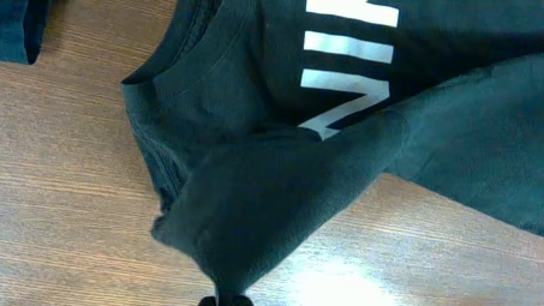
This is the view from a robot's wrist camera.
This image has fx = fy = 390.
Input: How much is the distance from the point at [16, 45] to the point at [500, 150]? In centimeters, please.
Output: 40.4
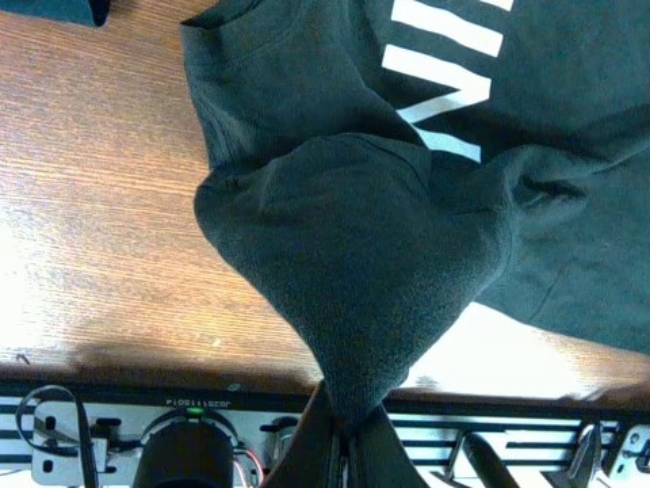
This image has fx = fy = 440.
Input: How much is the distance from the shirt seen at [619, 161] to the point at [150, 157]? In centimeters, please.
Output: 34.7
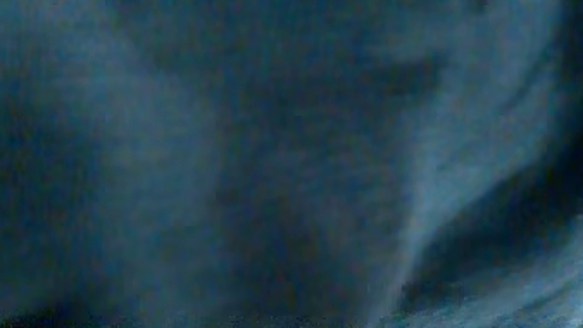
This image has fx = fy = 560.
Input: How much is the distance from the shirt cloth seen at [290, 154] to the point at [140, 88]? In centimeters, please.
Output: 2.6
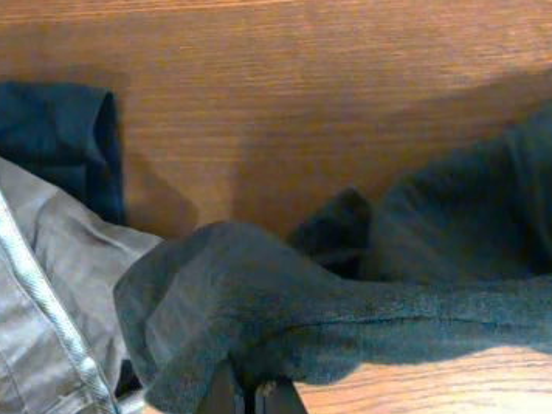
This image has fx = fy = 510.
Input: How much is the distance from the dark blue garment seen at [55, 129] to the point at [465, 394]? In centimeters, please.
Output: 31.7
